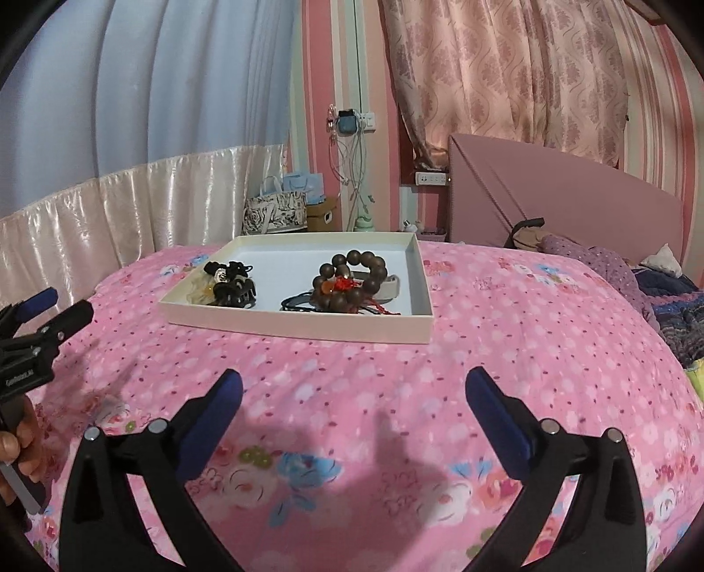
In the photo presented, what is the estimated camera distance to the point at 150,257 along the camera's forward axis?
0.522 metres

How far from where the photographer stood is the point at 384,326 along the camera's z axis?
0.828 ft

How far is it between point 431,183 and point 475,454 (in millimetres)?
1215

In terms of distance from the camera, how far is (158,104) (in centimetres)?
44.3

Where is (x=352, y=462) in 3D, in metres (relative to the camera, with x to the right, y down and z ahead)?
(0.001, 0.117, 0.153)

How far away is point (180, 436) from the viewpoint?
59mm

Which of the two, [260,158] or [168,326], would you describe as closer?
[168,326]

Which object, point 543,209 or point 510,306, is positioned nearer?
point 510,306

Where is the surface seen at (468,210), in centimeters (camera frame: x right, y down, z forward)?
(52.1, -33.8, 110.6)

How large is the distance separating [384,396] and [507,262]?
32.2 centimetres

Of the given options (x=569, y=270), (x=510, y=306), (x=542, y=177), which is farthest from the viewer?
(x=542, y=177)

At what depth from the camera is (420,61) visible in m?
0.893

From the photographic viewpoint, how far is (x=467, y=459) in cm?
14.5

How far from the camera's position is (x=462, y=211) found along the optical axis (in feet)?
3.646

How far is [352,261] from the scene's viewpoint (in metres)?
0.338

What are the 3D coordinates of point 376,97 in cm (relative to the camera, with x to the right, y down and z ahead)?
(11.5, -88.5, 105.2)

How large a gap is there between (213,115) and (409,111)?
2.688ft

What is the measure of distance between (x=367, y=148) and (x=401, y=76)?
399 millimetres

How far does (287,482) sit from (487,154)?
1.317 meters

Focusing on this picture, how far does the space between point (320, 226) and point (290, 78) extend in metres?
0.801

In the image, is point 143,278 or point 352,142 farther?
point 352,142

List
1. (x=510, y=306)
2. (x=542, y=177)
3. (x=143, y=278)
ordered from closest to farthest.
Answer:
(x=510, y=306), (x=143, y=278), (x=542, y=177)

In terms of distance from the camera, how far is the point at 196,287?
334mm
